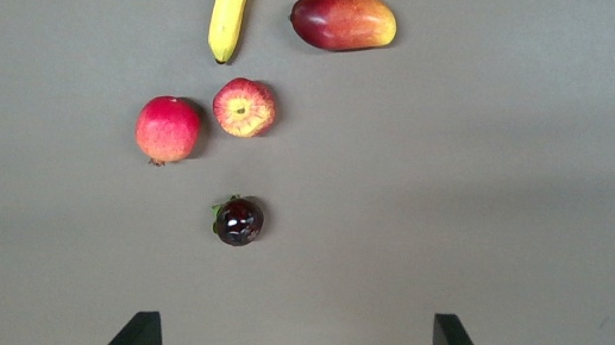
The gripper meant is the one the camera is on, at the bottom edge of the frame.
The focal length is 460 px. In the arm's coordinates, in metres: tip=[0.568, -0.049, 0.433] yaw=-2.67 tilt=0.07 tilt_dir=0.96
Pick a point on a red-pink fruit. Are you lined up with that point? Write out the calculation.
Red-pink fruit: at (169, 127)
Spot straight below the gripper: (340, 169)
Gap right in the image ≈ -0.196 m
Gap up in the image ≈ 0.061 m
Image right, in the arm's axes = (cos(yaw), sin(yaw)) = (cos(-2.67), sin(-2.67)) = (-0.891, -0.454)
Image up, in the arm's axes = (-sin(yaw), cos(yaw)) = (0.454, -0.891)
Move = gap right · image right + gap up · image up = -0.196 · (-0.891, -0.454) + 0.061 · (0.454, -0.891) = (0.202, 0.035) m
Target = tip + move = (0.568, -0.049) + (0.202, 0.035) = (0.770, -0.014) m
Length of the move = √(0.202² + 0.035²) = 0.205 m
Lined up (within 0.02 m)? 0.205 ≥ 0.02, so no
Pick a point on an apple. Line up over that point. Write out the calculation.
Apple: at (245, 106)
Spot straight below the gripper: (340, 169)
Gap right in the image ≈ -0.106 m
Gap up in the image ≈ 0.083 m
Image right, in the arm's axes = (cos(yaw), sin(yaw)) = (cos(-2.67), sin(-2.67)) = (-0.891, -0.454)
Image up, in the arm's axes = (-sin(yaw), cos(yaw)) = (0.454, -0.891)
Move = gap right · image right + gap up · image up = -0.106 · (-0.891, -0.454) + 0.083 · (0.454, -0.891) = (0.132, -0.026) m
Target = tip + move = (0.568, -0.049) + (0.132, -0.026) = (0.700, -0.075) m
Length of the move = √(0.132² + (-0.026)²) = 0.135 m
Lined up to begin with (within 0.02 m)? 0.135 ≥ 0.02, so no
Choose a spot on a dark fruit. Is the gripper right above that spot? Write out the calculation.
Dark fruit: at (237, 220)
Spot straight below the gripper: (340, 169)
Gap right in the image ≈ -0.126 m
Gap up in the image ≈ -0.056 m
Image right, in the arm's axes = (cos(yaw), sin(yaw)) = (cos(-2.67), sin(-2.67)) = (-0.891, -0.454)
Image up, in the arm's axes = (-sin(yaw), cos(yaw)) = (0.454, -0.891)
Move = gap right · image right + gap up · image up = -0.126 · (-0.891, -0.454) + (-0.056) · (0.454, -0.891) = (0.087, 0.107) m
Target = tip + move = (0.568, -0.049) + (0.087, 0.107) = (0.655, 0.058) m
Length of the move = √(0.087² + 0.107²) = 0.138 m
Lined up (within 0.02 m)? 0.138 ≥ 0.02, so no
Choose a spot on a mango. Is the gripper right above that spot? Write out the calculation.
Mango: at (345, 20)
Spot straight below the gripper: (340, 169)
Gap right in the image ≈ 0.009 m
Gap up in the image ≈ 0.177 m
Image right, in the arm's axes = (cos(yaw), sin(yaw)) = (cos(-2.67), sin(-2.67)) = (-0.891, -0.454)
Image up, in the arm's axes = (-sin(yaw), cos(yaw)) = (0.454, -0.891)
Move = gap right · image right + gap up · image up = 0.009 · (-0.891, -0.454) + 0.177 · (0.454, -0.891) = (0.072, -0.162) m
Target = tip + move = (0.568, -0.049) + (0.072, -0.162) = (0.640, -0.211) m
Length of the move = √(0.072² + (-0.162)²) = 0.177 m
Lined up (within 0.02 m)? 0.177 ≥ 0.02, so no
